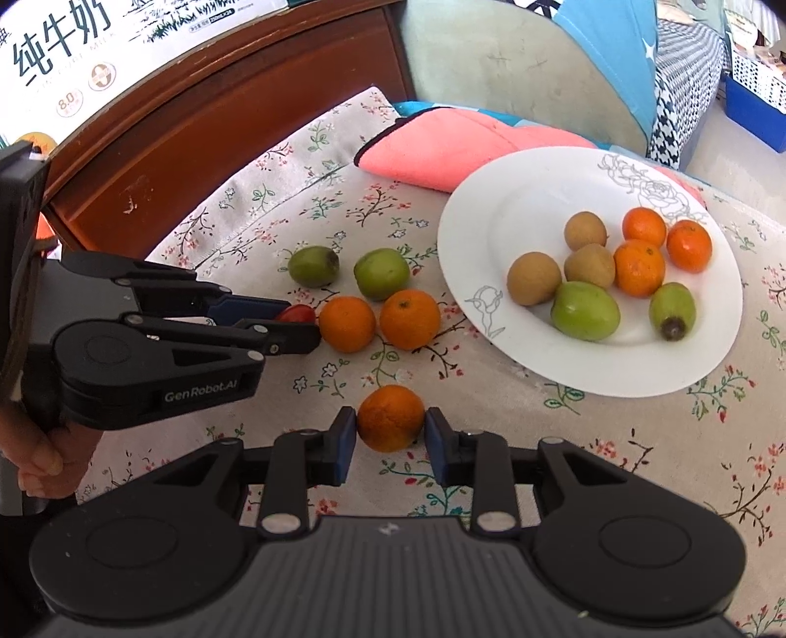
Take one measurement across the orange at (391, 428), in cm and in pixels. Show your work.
Actual size ≈ 2.7 cm
Edge pixels: (391, 385), (391, 452)
Apparent size = 452 - 385 = 67 px
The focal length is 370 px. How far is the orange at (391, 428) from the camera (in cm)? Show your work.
Distance from the camera = focal length · actual size / apparent size = 370 · 2.7 / 67 = 14.9 cm
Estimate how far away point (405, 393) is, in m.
0.14
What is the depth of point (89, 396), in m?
0.08
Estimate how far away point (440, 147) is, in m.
0.27
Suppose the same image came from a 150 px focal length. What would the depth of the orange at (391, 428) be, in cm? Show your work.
Distance from the camera = focal length · actual size / apparent size = 150 · 2.7 / 67 = 6.0 cm
